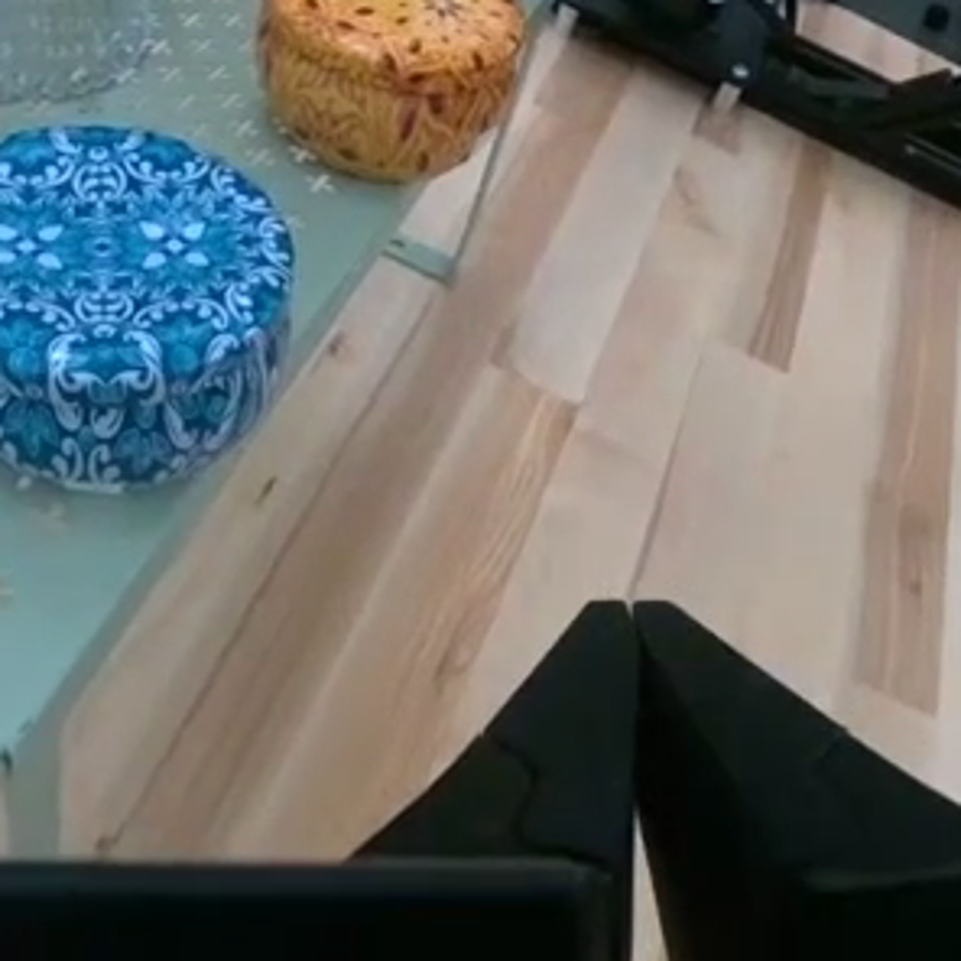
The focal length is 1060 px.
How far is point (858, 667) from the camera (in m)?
0.42
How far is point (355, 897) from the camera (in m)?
0.03
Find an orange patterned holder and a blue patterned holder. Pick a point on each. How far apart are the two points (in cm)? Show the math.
Orange patterned holder: at (391, 27), depth ≈ 23.9 cm
Blue patterned holder: at (95, 248), depth ≈ 18.4 cm
Offset across the image ≈ 7.6 cm
Depth offset = 23.9 - 18.4 = 5.5 cm
Distance = √(offset across the image² + depth offset²) = √(7.6² + 5.5²) = 9.4 cm
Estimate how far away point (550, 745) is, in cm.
7.2
